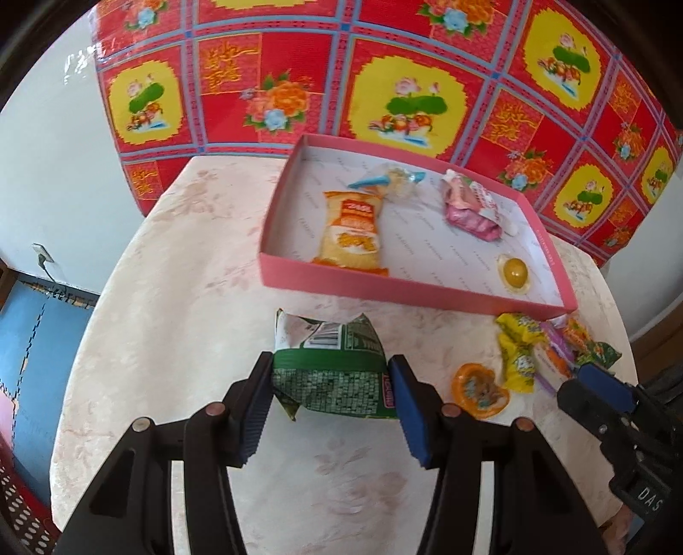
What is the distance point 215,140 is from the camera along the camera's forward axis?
0.241m

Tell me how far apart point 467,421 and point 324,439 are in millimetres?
82

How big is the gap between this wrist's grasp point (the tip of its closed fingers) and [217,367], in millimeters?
66

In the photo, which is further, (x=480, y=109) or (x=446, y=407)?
(x=480, y=109)

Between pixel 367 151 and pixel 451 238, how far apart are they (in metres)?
0.126

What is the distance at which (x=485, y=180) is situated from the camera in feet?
0.830

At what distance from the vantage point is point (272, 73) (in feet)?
0.586

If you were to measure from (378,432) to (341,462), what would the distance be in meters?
0.027

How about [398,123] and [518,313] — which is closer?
[518,313]

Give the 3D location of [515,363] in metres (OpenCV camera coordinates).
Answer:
(0.131, 0.052, 0.146)

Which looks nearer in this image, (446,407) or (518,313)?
(446,407)

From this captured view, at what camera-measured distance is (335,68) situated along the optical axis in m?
0.175

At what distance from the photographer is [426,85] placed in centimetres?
17.8

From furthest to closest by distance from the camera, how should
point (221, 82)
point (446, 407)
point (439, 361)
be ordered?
point (221, 82)
point (439, 361)
point (446, 407)

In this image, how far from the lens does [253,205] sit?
8.35 inches

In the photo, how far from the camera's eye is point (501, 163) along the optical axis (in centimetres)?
23.2

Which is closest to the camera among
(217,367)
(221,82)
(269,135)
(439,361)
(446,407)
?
(446,407)

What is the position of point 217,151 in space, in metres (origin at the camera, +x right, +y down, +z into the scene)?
(-0.133, -0.165, 0.255)

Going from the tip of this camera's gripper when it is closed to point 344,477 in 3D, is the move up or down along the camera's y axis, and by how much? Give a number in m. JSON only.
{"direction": "down", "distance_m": 0.064}

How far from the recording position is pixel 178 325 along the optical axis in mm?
144

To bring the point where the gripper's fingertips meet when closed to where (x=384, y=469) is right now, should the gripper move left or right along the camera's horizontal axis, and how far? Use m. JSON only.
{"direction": "right", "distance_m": 0.030}

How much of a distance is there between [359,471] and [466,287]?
158 mm

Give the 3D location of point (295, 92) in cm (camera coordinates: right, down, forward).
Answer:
(-3.4, -19.3, 19.8)

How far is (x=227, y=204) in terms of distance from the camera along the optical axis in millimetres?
208

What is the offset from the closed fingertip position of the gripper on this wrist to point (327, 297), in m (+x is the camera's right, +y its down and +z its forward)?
(-0.002, -0.031, 0.041)

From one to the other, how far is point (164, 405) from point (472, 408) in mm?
179

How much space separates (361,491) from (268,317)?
0.117 metres
